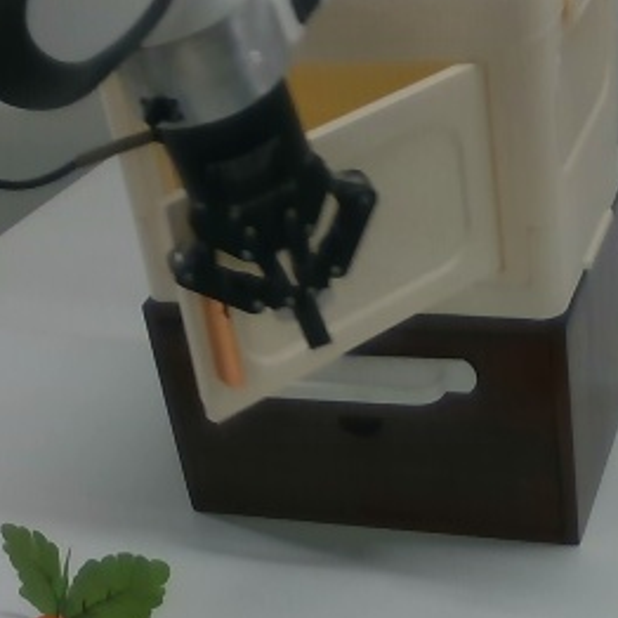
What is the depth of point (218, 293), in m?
0.828
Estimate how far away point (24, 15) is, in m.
0.612
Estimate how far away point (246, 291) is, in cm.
83.5
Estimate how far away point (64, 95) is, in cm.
65.2
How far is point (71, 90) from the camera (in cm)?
65.0
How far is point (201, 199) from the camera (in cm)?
77.9
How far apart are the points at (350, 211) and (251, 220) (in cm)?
5.9
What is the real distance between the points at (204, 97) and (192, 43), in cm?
3.0
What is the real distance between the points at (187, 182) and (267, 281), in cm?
8.0
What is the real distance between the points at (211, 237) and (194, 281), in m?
0.029
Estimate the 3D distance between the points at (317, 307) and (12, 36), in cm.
28.5
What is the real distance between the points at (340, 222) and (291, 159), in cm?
7.3
